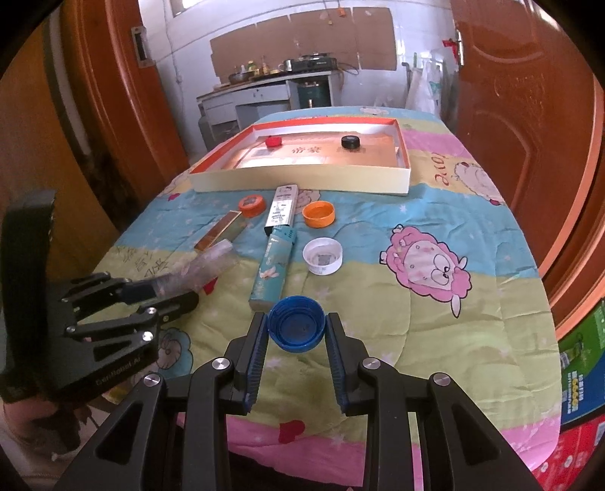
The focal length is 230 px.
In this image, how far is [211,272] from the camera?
0.18 metres

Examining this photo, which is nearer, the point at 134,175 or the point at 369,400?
the point at 369,400

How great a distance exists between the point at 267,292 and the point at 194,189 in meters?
0.24

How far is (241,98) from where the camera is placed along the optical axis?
60.62 inches

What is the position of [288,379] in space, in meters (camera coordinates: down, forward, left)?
(0.073, 0.128, 0.006)

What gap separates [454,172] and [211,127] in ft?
7.19

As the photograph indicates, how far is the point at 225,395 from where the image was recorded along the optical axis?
6.7 centimetres

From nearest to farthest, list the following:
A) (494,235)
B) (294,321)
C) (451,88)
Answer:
(294,321), (494,235), (451,88)

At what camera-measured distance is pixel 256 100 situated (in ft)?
5.03

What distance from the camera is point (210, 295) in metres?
0.18

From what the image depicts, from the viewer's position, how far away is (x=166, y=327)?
169 mm

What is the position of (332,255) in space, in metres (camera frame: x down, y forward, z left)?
(-0.003, 0.182, -0.027)

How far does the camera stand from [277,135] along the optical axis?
440 millimetres

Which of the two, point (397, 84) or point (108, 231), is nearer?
point (108, 231)

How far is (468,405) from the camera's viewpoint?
49mm

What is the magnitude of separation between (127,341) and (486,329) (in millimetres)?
231

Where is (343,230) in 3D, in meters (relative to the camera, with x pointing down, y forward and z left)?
(-0.026, 0.210, -0.042)

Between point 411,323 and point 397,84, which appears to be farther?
point 397,84

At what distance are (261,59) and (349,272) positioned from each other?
2.44 metres

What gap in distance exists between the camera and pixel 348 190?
252 millimetres

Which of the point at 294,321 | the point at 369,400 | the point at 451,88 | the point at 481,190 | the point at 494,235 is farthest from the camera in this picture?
the point at 451,88

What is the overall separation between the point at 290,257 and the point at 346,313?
69 millimetres

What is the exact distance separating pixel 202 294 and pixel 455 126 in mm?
1734
